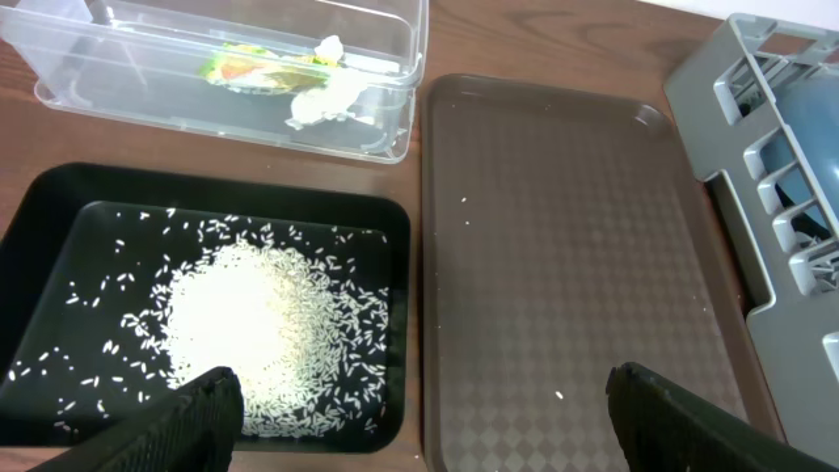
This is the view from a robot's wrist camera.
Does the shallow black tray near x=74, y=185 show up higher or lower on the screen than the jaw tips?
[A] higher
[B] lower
A
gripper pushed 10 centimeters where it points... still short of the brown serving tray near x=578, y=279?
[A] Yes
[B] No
A
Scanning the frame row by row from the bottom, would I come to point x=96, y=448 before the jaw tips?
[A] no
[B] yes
B
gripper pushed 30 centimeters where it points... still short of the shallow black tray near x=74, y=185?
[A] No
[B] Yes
A
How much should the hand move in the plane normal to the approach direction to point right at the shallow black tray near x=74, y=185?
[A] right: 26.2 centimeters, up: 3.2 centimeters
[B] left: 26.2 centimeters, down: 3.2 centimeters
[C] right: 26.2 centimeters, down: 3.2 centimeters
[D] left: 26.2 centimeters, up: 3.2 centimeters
B
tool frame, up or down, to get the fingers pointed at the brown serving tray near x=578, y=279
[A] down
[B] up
A
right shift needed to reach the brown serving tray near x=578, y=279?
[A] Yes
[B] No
A
